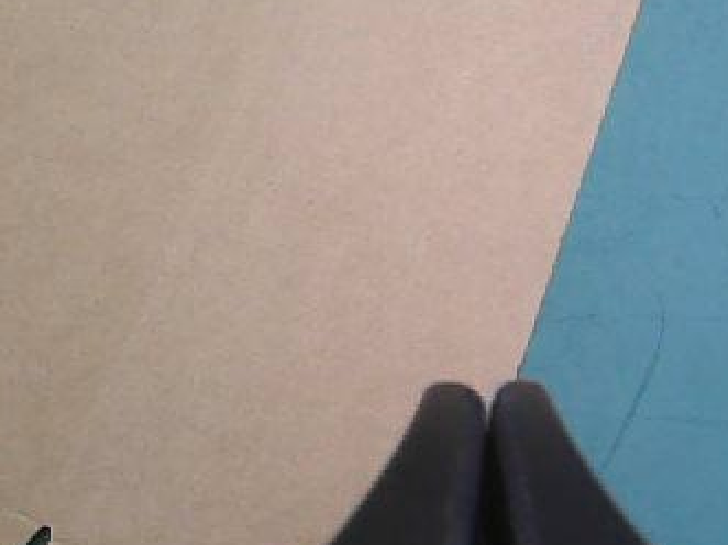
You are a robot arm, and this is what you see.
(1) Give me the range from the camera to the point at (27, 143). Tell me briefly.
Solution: The camera is 12.4 inches from the point at (27, 143).
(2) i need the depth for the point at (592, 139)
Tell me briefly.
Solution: It's 12.2 inches away.
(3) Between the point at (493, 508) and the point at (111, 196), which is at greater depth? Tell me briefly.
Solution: the point at (111, 196)
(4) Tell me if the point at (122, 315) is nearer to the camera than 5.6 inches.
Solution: Nope
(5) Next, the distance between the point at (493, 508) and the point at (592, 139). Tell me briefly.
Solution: I'd say 8.8 inches.
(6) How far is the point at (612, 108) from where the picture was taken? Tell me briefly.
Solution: Roughly 12.3 inches.
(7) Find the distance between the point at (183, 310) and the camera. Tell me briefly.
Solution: 11.9 inches or so.
